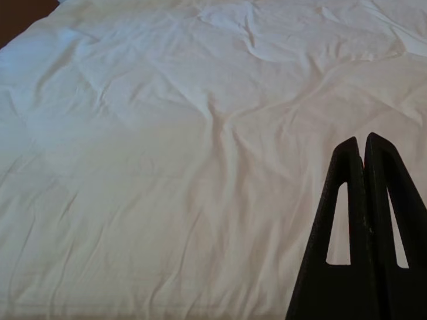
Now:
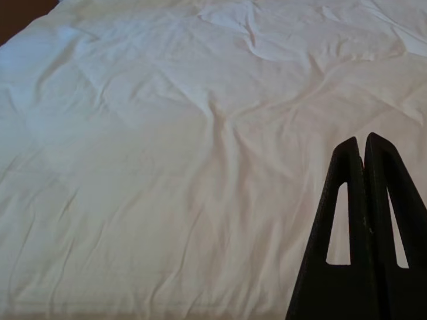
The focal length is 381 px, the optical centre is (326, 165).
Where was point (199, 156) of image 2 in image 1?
[199, 157]
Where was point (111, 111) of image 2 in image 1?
[110, 112]
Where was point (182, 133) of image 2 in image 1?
[181, 134]
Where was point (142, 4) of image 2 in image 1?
[142, 5]
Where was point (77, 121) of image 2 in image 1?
[77, 123]
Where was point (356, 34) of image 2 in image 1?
[355, 35]
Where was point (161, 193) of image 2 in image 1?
[160, 194]
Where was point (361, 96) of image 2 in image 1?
[360, 96]
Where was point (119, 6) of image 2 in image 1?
[119, 8]
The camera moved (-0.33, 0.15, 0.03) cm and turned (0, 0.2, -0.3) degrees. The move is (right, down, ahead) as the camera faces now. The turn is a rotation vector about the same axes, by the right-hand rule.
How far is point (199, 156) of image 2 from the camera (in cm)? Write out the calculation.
Same point in image 1: (199, 157)
Lens distortion: small
With the camera's turn undone = (199, 157) rotated by (0, -0.2, 0.3) degrees = (198, 156)
Shift in x = 198 - 199 = -1 px, too small to triangulate
Estimated depth ≈ 50.9 cm
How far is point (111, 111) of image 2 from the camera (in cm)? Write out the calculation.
Same point in image 1: (110, 112)
Lens distortion: small
With the camera's turn undone = (110, 112) rotated by (0, -0.2, 0.3) degrees = (109, 111)
Shift in x = 109 - 111 = -2 px, too small to triangulate
Estimated depth ≈ 59.2 cm
